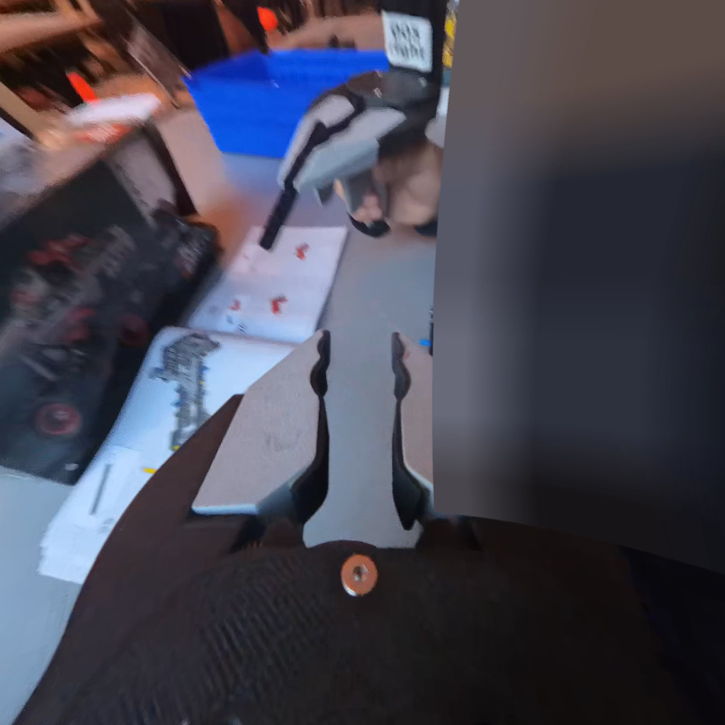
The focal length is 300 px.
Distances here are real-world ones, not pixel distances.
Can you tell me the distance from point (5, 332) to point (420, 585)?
257mm

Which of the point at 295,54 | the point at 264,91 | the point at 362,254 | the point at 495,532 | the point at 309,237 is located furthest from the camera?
the point at 295,54

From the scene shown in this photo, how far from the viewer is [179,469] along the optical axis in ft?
0.234

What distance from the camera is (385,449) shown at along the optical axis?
22.8 cm

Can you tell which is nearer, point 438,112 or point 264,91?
point 438,112

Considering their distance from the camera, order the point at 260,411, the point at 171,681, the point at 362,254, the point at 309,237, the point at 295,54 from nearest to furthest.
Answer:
the point at 171,681, the point at 260,411, the point at 362,254, the point at 309,237, the point at 295,54

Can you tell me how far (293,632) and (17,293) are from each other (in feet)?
0.824

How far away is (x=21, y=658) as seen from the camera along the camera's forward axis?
0.562 ft

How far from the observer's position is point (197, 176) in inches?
20.04

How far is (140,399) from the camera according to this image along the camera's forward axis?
248 mm

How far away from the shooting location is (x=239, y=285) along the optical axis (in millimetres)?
341

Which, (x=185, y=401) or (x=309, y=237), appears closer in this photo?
(x=185, y=401)

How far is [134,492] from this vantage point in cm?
21.5

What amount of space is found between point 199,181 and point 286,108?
18.1 cm

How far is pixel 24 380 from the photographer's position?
18.7 centimetres

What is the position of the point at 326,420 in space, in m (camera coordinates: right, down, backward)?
(-0.011, 0.017, -0.089)

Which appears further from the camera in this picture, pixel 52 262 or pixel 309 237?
pixel 309 237

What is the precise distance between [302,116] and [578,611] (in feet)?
1.917

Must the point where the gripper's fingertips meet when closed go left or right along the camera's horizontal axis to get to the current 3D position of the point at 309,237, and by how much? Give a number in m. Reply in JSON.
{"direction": "left", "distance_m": 0.068}

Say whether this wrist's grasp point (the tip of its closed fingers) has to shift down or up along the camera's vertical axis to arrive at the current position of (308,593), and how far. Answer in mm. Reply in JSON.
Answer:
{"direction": "down", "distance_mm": 51}

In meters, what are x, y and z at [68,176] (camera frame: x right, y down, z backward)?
(-0.197, -0.125, -0.204)

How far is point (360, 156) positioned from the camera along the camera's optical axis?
20.1 centimetres

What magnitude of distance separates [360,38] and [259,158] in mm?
912

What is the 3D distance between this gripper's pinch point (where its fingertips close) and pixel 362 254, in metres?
0.240

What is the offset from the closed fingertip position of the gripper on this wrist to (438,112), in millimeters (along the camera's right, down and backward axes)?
(58, -175, -79)

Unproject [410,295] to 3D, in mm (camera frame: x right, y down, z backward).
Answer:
(50, -71, -320)
